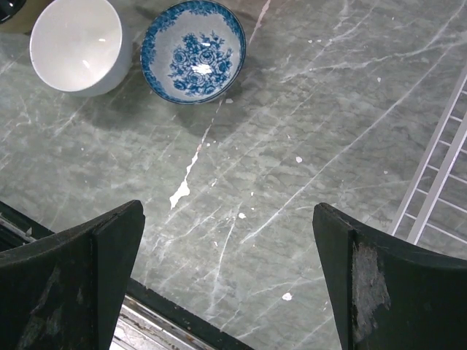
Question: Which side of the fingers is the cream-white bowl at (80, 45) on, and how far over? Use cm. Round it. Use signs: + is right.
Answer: -20

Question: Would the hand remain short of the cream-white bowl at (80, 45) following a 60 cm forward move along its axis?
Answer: No.

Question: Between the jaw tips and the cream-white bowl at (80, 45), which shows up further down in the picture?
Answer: The jaw tips.

